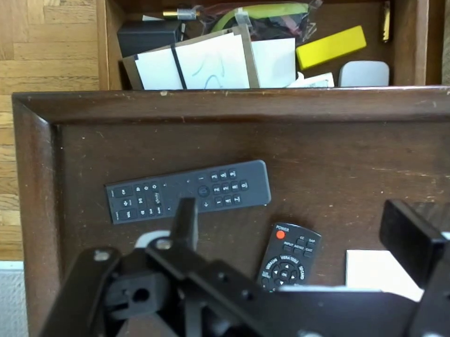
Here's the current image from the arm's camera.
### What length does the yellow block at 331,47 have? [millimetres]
My estimate is 84 mm.

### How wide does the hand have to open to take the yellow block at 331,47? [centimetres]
3.0 cm wide.

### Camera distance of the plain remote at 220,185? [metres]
That's 0.348 m.

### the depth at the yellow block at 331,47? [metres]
It's roughly 0.430 m from the lens.

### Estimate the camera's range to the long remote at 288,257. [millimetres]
It's 349 mm away.

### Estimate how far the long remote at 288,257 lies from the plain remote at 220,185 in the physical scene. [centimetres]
Just about 10.1 cm.

